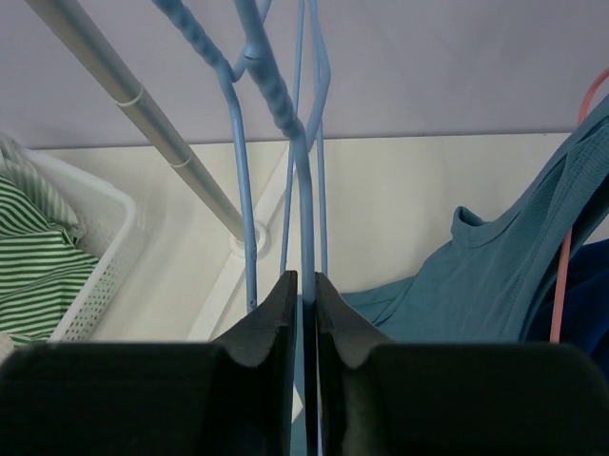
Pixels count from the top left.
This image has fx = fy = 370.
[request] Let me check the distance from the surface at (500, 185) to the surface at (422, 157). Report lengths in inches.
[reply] 4.6
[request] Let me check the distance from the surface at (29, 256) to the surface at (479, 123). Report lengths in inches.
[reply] 25.7
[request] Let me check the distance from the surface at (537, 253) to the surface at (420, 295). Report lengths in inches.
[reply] 8.9
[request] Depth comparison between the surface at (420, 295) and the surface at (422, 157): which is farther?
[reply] surface at (422, 157)
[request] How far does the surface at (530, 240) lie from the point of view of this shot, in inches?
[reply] 9.2
